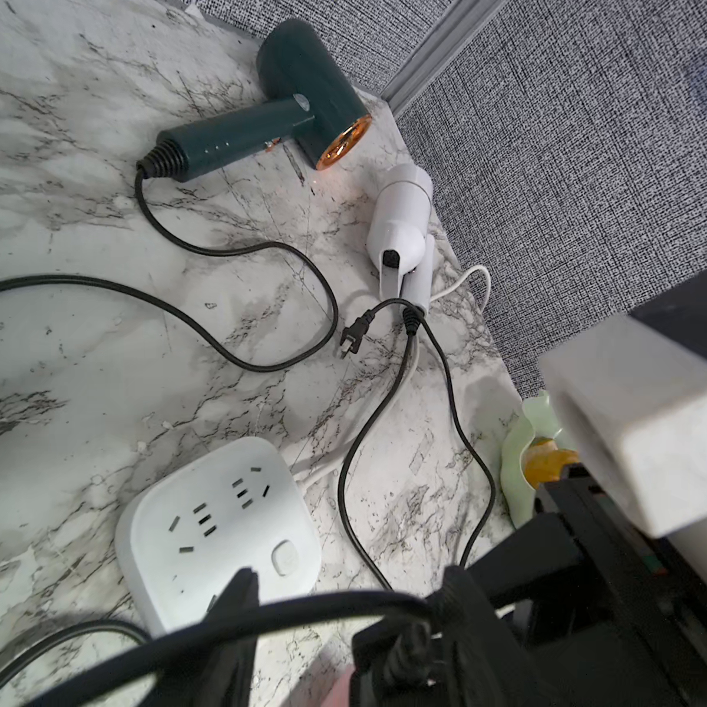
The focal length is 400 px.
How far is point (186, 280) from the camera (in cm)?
27.6
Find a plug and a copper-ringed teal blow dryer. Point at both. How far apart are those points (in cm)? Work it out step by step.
Plug: pixel (353, 334), depth: about 35.5 cm
Copper-ringed teal blow dryer: pixel (314, 109), depth: about 37.5 cm
Offset across the image: about 20.6 cm
Depth offset = 37.5 - 35.5 = 2.0 cm
Distance = sqrt(offset across the image^2 + depth offset^2) = sqrt(20.6^2 + 2.0^2) = 20.7 cm
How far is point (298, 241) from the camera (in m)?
0.37
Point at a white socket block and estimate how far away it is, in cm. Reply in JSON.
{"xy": [220, 519], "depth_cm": 21.0}
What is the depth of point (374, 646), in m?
0.12
